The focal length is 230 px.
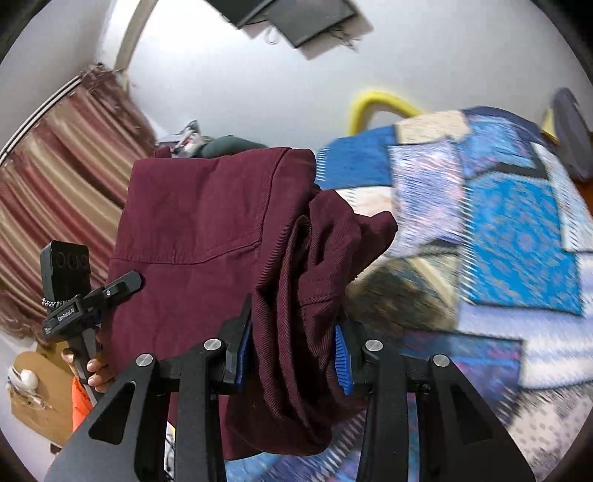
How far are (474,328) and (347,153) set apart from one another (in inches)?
19.33

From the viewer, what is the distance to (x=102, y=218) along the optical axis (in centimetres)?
124.1

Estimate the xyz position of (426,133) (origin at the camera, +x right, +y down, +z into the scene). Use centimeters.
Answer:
(34.5, -28.5, 45.0)

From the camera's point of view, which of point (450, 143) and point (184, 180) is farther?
point (450, 143)

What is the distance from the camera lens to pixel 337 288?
8.9 centimetres

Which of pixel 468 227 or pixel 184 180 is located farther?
pixel 468 227

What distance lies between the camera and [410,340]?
261 mm

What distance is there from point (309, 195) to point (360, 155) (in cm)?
48.2

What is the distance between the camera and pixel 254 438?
68mm

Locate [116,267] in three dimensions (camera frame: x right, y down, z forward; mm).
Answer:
(-169, 20, 176)

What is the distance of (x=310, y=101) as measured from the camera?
1.12 metres

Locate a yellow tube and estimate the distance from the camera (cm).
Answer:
(378, 102), 95.8 cm

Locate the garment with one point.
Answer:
(207, 241)

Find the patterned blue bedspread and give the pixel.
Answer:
[519, 241]

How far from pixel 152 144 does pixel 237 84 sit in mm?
959

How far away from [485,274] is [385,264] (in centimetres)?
17.4

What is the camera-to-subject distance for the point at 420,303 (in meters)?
0.28

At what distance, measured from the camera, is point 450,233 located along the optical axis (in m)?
0.32

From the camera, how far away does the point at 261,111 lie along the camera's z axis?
1283mm

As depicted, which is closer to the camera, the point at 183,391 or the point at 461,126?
the point at 183,391
